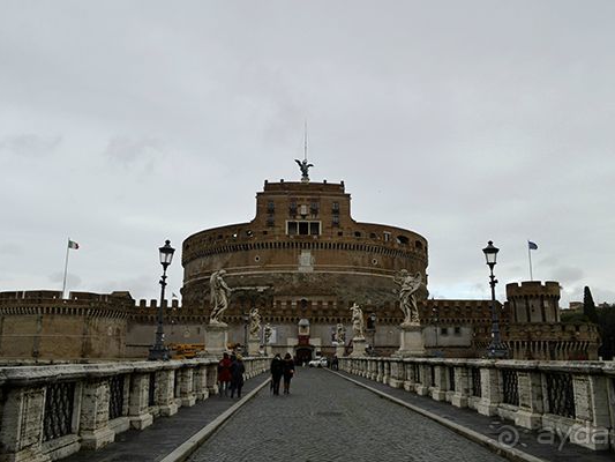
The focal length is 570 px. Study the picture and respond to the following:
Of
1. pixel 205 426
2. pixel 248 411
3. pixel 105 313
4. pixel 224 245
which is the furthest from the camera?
pixel 224 245

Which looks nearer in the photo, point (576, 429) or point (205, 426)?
point (576, 429)

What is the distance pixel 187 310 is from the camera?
6422cm

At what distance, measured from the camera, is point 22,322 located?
58.4 m

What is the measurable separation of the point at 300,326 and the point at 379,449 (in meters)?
56.1

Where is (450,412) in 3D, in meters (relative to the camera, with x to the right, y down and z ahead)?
(2.81, 3.57, 11.26)

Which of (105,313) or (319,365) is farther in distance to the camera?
(105,313)

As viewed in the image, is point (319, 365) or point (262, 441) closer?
point (262, 441)

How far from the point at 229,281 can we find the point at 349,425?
6766 centimetres

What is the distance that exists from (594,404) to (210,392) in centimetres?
1165

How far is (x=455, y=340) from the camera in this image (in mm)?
64720

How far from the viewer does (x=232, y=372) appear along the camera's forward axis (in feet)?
50.8

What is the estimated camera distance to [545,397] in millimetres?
8351

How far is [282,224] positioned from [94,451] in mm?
70732

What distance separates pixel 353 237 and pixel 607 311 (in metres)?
35.4

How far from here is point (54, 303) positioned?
58.8 meters

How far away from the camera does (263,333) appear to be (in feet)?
191

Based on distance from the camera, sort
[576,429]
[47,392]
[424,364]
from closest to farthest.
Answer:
[47,392]
[576,429]
[424,364]

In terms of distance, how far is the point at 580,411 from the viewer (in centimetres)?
709

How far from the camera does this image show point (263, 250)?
250 ft

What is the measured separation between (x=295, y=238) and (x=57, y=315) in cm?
3050

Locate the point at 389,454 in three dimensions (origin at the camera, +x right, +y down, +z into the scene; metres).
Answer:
(1.04, 2.84, 7.27)

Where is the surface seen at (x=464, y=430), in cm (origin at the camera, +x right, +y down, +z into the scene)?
(238, 302, 869)
